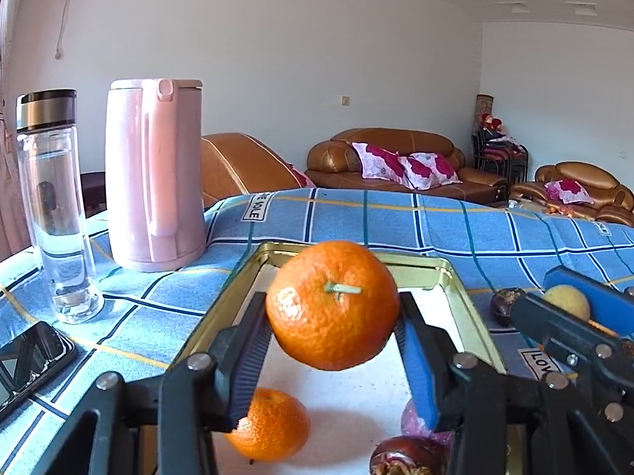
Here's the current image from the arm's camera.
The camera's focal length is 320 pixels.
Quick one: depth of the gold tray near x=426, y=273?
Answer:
321 mm
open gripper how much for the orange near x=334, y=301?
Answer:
42 mm
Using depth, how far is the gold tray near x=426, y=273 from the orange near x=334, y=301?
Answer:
250 mm
